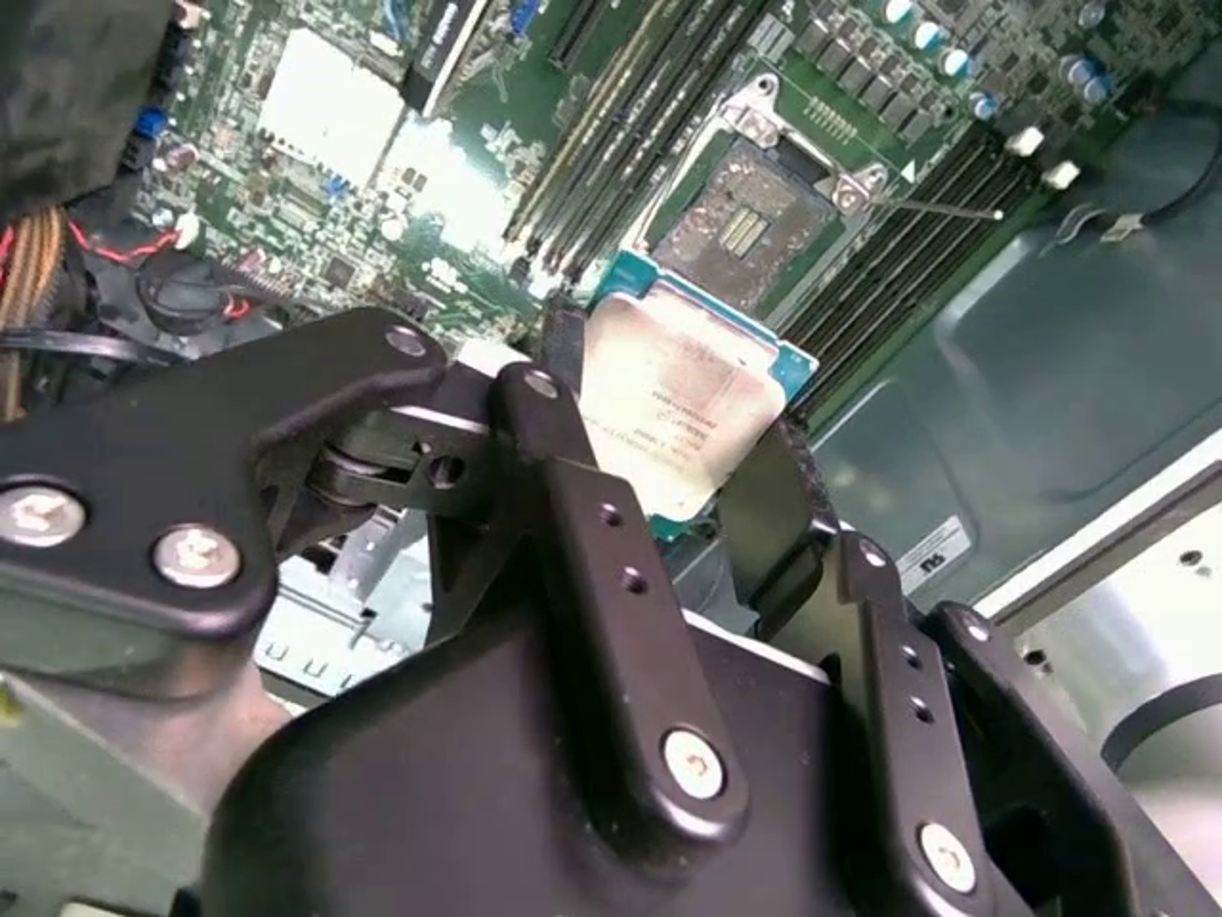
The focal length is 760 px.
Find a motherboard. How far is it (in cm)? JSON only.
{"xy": [440, 161], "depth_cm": 30.0}
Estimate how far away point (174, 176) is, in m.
0.31
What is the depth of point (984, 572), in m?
0.23
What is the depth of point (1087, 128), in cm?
28.1
